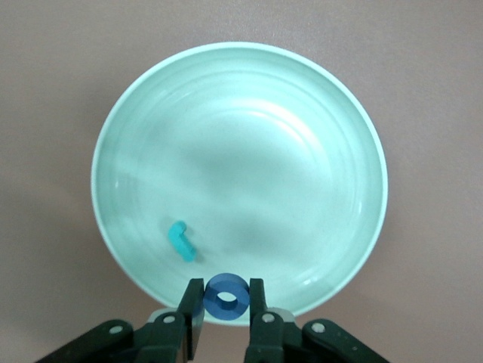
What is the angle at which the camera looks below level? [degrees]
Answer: 74
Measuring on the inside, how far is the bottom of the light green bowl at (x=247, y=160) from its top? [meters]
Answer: 0.020
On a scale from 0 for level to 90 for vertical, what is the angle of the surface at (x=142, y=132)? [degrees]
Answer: 25
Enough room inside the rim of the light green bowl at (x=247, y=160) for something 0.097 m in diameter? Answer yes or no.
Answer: Yes
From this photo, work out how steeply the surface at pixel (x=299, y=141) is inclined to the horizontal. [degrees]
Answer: 4
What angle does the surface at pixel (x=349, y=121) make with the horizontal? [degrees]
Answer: 32
